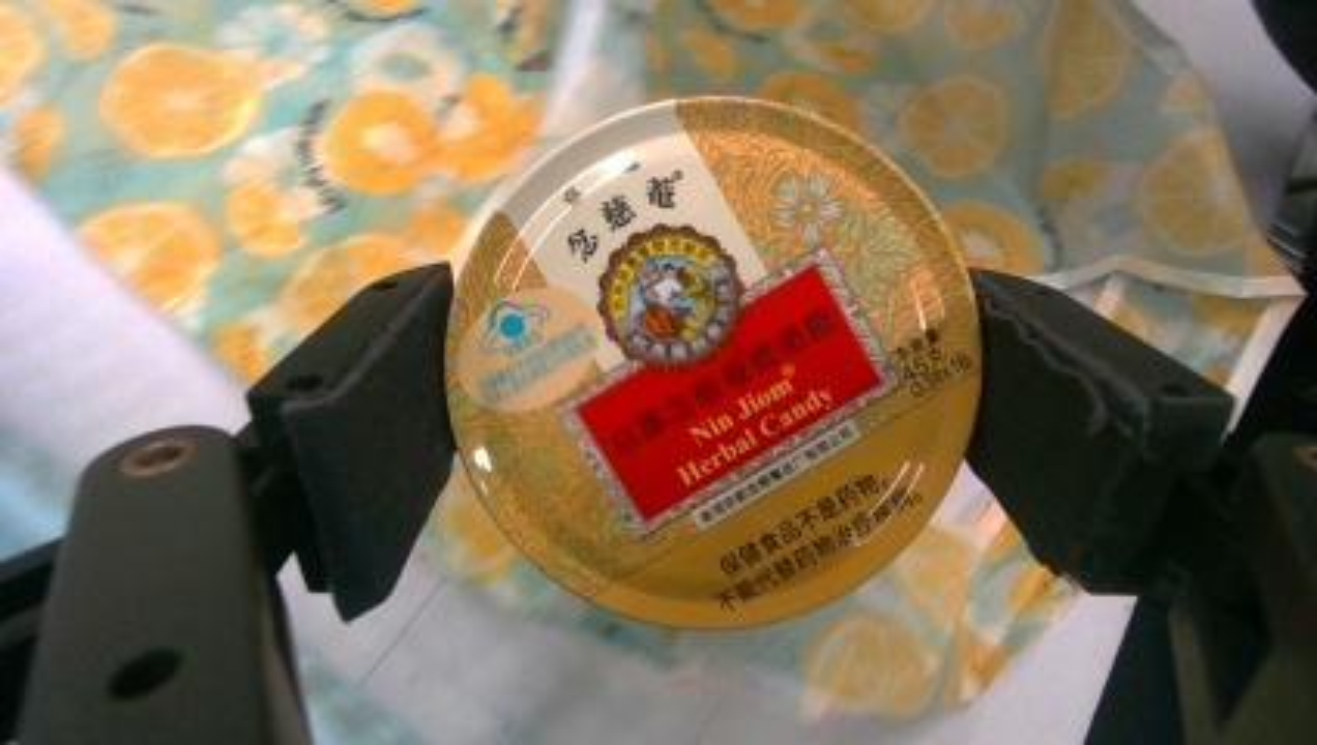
[request] How broad is the red label at pixel (684, 426)?
[reply] 1.3 centimeters
[request] Length of the red label at pixel (684, 426)?
[a] 6.5 centimeters
[b] 1.6 centimeters
[c] 3.2 centimeters
[reply] [c]
[request] Does the round candy tin at pixel (709, 361) measure less than 4.6 centimeters from side to side?
[a] No
[b] Yes
[reply] [a]
